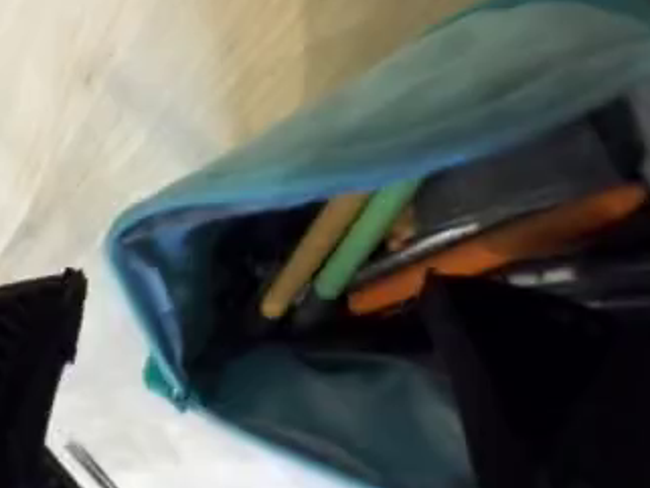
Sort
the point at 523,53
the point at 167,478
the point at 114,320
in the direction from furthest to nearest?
the point at 167,478, the point at 114,320, the point at 523,53

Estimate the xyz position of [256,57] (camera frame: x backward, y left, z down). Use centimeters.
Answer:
(-28.4, 2.7, -7.2)

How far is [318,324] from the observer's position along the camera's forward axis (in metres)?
0.269

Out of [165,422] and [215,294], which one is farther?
[165,422]

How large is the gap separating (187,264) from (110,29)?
0.145m

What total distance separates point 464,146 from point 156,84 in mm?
213

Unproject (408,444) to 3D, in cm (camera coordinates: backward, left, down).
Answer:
(-23.1, -2.5, 6.2)

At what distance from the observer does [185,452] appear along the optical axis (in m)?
0.552

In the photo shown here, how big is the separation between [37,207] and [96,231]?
0.064 meters

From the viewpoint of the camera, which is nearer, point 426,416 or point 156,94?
point 426,416

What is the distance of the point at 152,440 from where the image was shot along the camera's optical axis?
1.917 ft

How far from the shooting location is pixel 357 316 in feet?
0.866

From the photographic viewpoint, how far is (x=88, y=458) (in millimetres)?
731

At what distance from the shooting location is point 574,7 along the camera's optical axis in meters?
0.178

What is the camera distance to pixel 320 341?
0.272m

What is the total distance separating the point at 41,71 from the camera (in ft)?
1.260

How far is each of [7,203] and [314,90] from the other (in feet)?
1.065

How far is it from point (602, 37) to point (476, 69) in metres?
0.026

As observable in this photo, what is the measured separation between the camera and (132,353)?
51.1 centimetres

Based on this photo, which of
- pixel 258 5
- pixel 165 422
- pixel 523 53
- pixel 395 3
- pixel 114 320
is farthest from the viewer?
pixel 165 422

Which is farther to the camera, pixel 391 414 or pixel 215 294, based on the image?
pixel 215 294

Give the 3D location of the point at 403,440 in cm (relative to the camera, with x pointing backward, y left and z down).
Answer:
(-23.3, -2.4, 6.1)

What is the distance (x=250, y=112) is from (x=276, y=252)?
6.9cm
